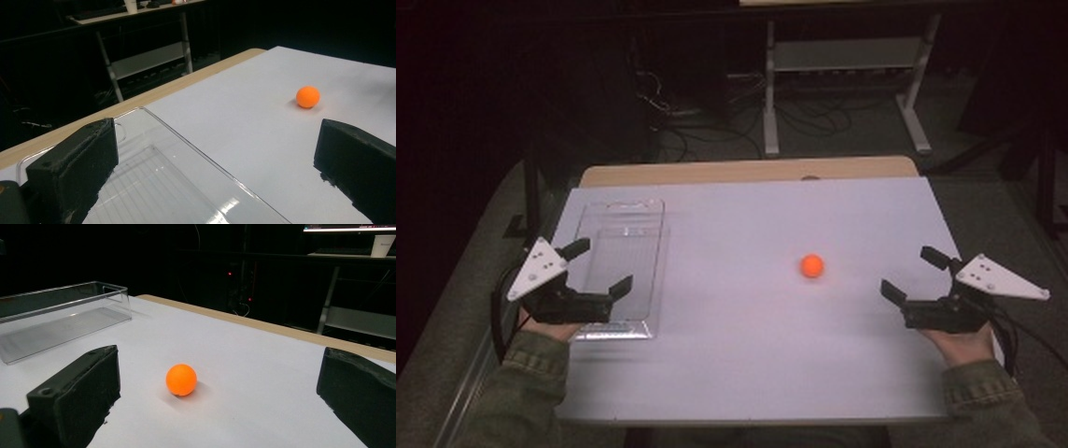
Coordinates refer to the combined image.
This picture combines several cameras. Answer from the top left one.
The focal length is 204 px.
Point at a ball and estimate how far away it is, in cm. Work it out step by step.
Location: (308, 97)
Edge pixels: (308, 86), (308, 108)
Size in the image = 108 - 86 = 22 px
Physical size ≈ 4.2 cm
Depth = focal length · physical size / size in the image = 204 · 4.2 / 22 = 38.9 cm
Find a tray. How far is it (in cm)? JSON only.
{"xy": [154, 177], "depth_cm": 28.8}
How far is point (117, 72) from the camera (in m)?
1.705
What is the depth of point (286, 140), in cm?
32.6
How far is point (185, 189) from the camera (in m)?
0.267
